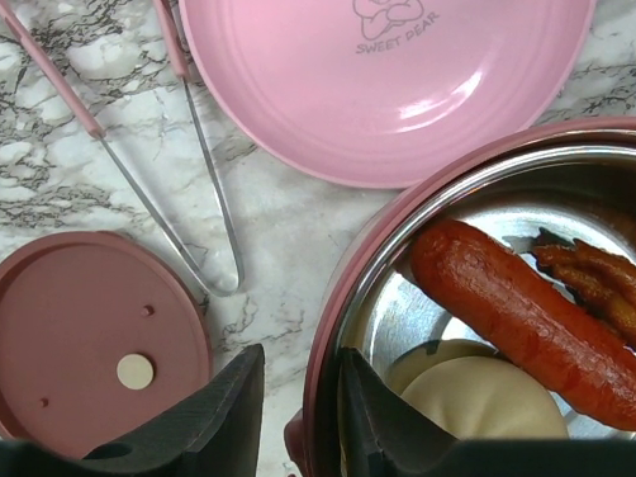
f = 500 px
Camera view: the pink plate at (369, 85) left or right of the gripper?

right

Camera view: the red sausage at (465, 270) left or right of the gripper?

right

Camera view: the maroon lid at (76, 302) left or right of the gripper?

left

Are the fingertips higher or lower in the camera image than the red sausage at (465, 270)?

lower

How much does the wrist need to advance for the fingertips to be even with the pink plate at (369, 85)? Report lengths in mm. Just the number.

172

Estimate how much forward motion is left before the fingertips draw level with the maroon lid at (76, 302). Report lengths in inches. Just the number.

3.8

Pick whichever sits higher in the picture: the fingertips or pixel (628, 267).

pixel (628, 267)

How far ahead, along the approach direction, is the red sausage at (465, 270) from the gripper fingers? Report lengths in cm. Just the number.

1.5

